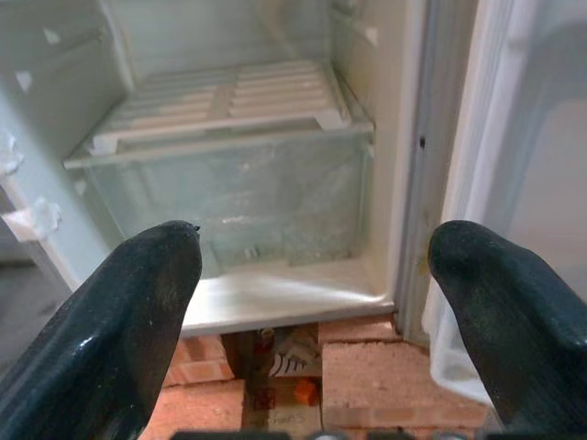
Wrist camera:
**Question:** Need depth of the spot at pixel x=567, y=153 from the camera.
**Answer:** approx. 0.256 m

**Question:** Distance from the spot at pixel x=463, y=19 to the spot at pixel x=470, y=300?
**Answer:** approx. 0.229 m

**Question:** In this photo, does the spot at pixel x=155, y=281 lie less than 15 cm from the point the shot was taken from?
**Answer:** yes

